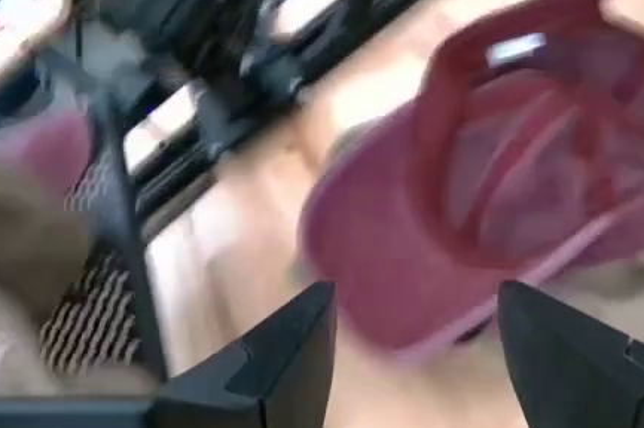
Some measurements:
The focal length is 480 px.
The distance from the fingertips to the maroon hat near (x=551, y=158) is 20.1 cm.
